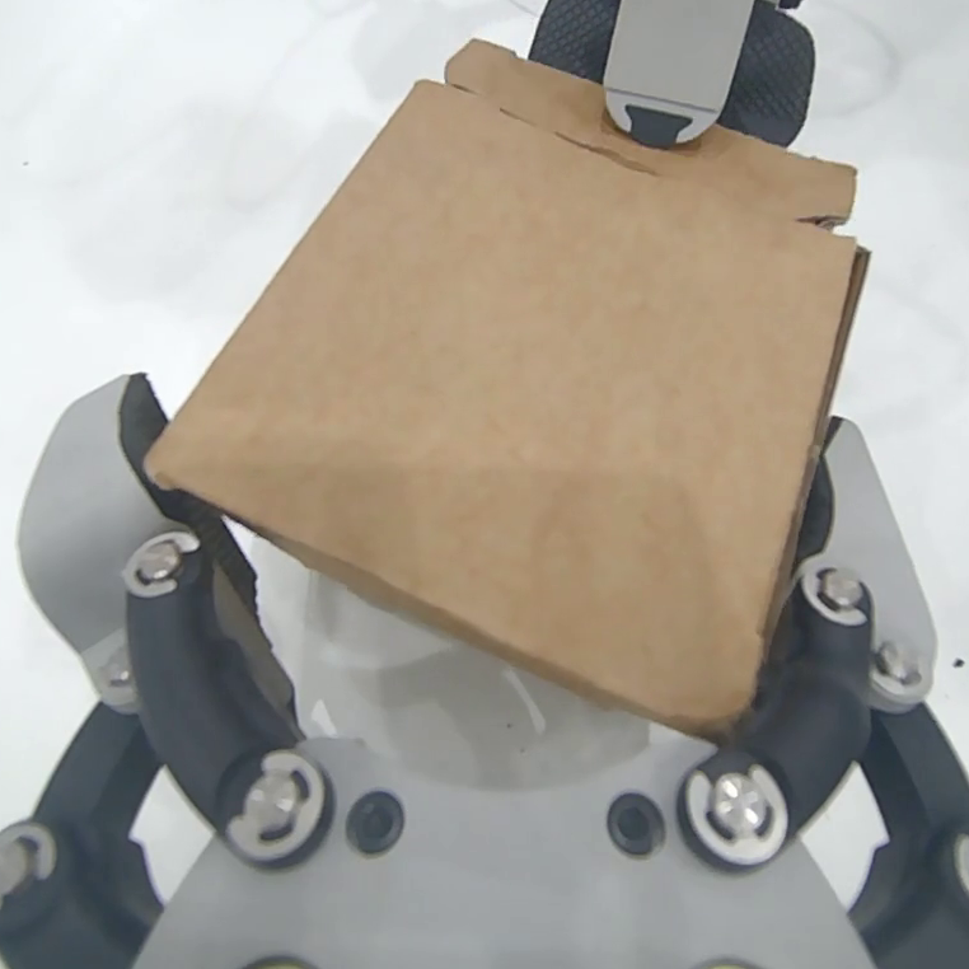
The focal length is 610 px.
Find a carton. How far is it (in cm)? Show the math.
Location: (528, 377)
Edge pixels: (272, 279), (815, 465)
Apparent span = √((815 − 272)² + (465 − 279)²) = 574 px
Actual span ≈ 8.8 cm
Depth = focal length × actual span / apparent span = 610 × 8.8 / 574 = 9.4 cm
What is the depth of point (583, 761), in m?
0.14
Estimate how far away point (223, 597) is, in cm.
8.2
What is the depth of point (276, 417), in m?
0.09
